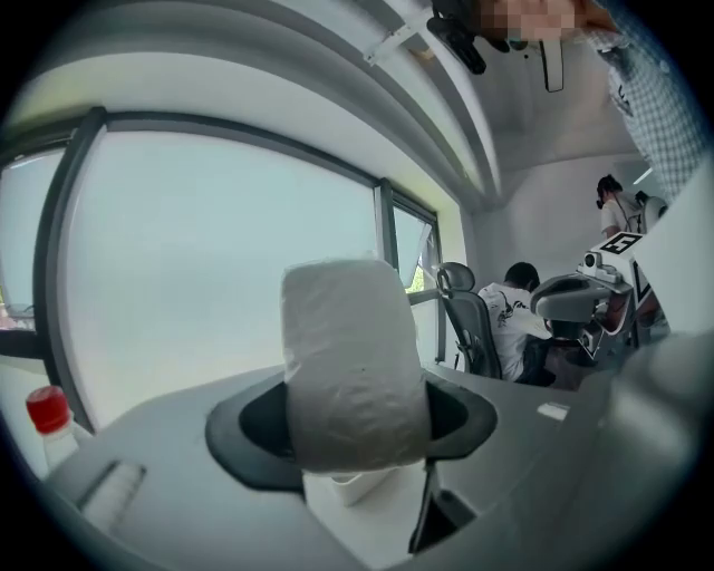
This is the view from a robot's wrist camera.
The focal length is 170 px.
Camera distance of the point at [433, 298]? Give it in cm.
172.9 centimeters
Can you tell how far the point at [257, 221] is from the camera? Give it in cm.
67.0 centimeters
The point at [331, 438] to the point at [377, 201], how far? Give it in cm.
134.1 centimeters
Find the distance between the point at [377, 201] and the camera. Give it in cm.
119.8 centimeters
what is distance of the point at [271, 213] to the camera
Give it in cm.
71.7 centimeters
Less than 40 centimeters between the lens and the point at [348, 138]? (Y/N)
N
